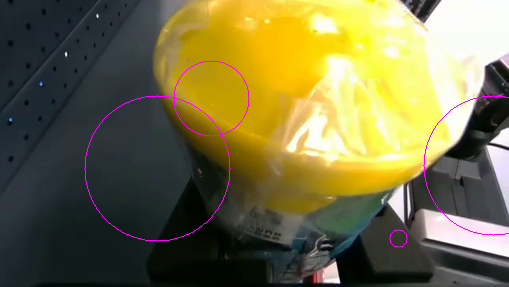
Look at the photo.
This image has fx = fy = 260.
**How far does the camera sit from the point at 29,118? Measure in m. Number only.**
0.261

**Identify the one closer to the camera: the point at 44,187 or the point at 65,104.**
point at 44,187

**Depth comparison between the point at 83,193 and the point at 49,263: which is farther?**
point at 83,193

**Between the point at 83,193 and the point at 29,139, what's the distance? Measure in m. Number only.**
0.084

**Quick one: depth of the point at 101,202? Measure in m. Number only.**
0.246

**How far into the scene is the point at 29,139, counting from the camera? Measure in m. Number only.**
0.263

